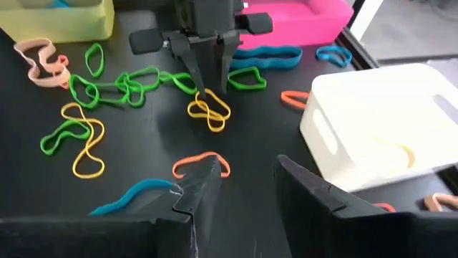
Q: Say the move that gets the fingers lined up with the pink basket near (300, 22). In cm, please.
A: right by 12.2 and up by 8.7
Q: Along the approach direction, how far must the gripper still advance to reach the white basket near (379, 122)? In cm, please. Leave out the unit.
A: 24.2
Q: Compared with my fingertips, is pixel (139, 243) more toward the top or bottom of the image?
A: bottom
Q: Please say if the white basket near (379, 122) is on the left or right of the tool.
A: right
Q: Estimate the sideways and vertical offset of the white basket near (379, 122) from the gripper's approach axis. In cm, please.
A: right by 22.4 and down by 6.2
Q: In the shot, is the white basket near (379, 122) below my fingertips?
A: no
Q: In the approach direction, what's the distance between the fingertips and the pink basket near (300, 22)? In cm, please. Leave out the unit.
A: 37.0
